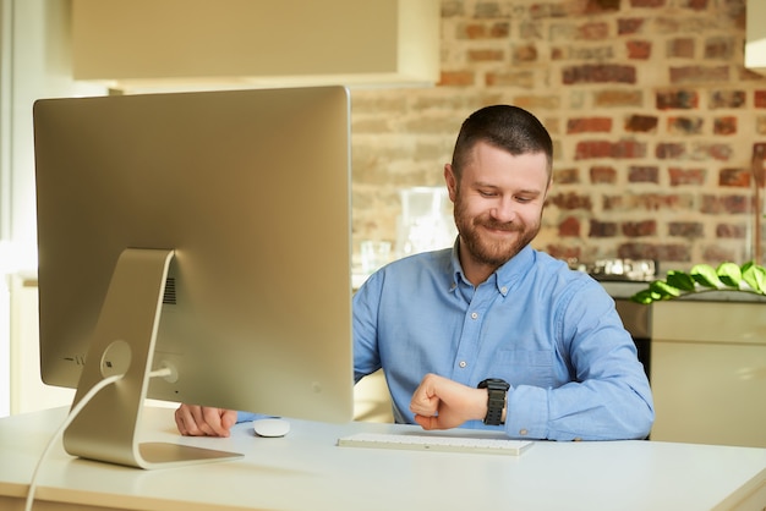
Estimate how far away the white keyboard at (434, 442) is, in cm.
174.4
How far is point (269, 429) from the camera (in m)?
1.864
